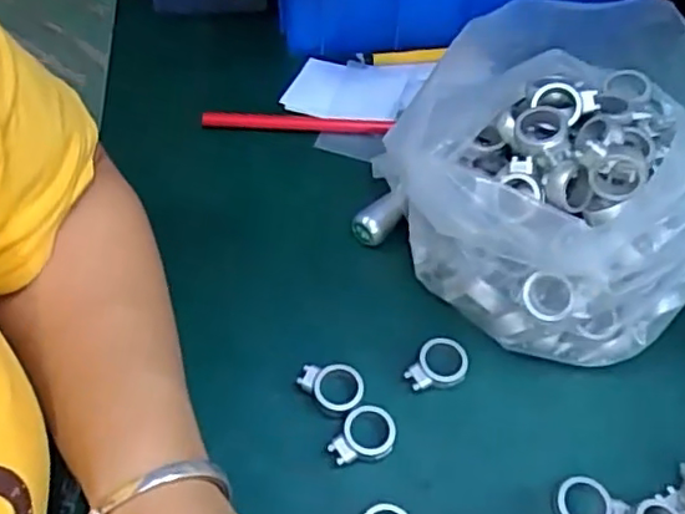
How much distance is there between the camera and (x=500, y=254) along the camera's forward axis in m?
0.356

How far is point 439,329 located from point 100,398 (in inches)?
7.48

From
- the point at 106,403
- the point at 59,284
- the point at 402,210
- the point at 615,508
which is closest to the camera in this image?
the point at 106,403

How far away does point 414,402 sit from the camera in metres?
0.372

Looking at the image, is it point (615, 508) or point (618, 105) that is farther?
point (618, 105)

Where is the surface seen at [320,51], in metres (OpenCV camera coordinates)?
(-0.017, -0.155, 0.529)

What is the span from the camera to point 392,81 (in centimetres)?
50.8

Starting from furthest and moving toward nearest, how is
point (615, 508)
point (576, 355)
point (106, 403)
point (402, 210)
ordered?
point (402, 210)
point (576, 355)
point (615, 508)
point (106, 403)

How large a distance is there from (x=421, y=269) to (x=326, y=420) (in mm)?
99

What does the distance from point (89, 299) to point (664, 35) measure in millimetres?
319

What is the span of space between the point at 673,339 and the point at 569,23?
0.610ft

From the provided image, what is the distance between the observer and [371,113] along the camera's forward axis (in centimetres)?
48.9

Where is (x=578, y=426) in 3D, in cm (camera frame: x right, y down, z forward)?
(12.1, 8.7, 36.8)

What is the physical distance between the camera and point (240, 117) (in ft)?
1.575

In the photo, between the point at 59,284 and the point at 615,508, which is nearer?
the point at 59,284

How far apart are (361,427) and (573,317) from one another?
117mm

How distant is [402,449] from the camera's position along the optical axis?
1.157 feet

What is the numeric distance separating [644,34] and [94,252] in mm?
305

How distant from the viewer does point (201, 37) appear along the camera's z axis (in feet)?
1.758

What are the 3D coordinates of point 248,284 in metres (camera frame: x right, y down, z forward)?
(-0.056, 0.016, 0.419)

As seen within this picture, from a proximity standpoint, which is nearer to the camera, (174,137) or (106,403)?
(106,403)

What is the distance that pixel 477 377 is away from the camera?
37.8 cm

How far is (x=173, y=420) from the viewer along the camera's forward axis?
10.54 inches
